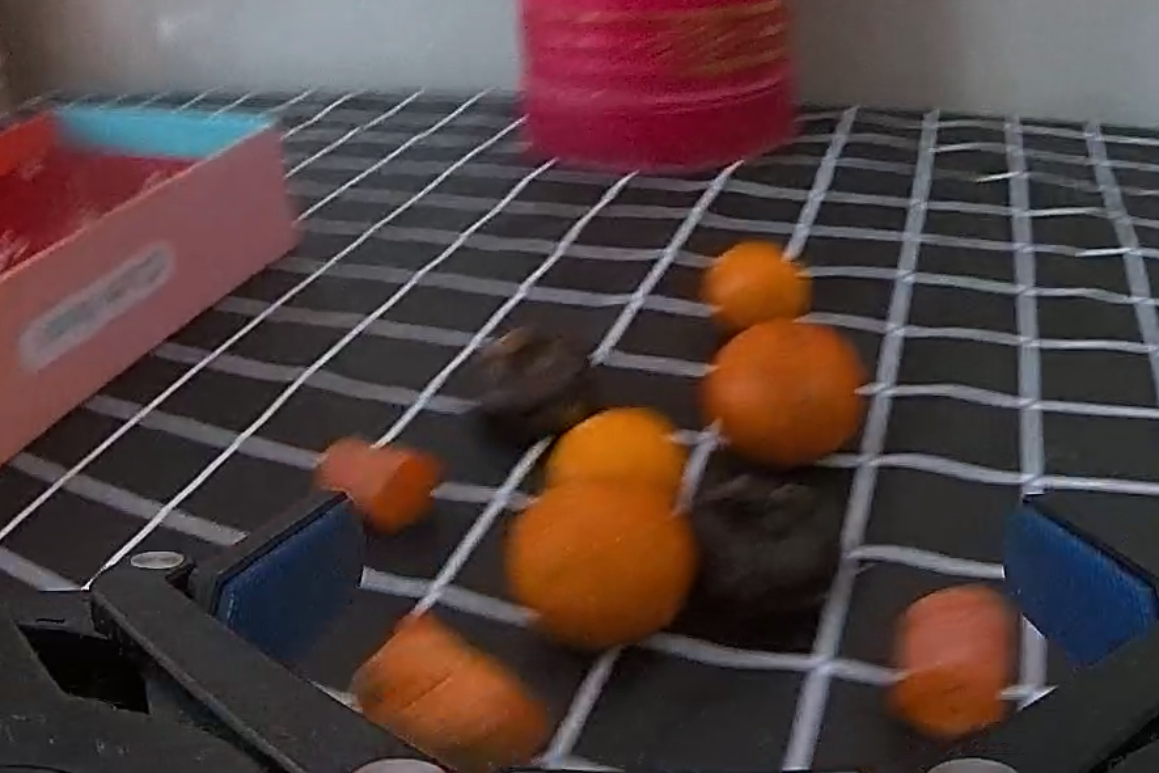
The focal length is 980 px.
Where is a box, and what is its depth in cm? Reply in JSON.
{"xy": [15, 274], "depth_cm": 25.1}
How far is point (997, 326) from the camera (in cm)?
31.7
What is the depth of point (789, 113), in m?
0.494
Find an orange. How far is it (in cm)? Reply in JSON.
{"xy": [786, 387], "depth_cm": 24.2}
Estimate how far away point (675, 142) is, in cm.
45.7
